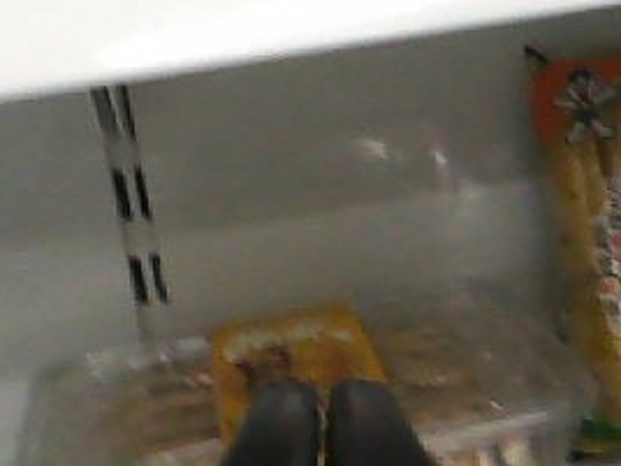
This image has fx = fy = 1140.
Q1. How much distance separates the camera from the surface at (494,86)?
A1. 62.3 cm

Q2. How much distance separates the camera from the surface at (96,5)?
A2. 22.6 cm

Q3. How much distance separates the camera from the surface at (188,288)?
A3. 64.8 cm

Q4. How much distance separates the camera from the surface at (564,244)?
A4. 60.3 cm

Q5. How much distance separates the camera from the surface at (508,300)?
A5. 57.1 cm

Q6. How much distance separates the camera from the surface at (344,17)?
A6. 22.7 cm

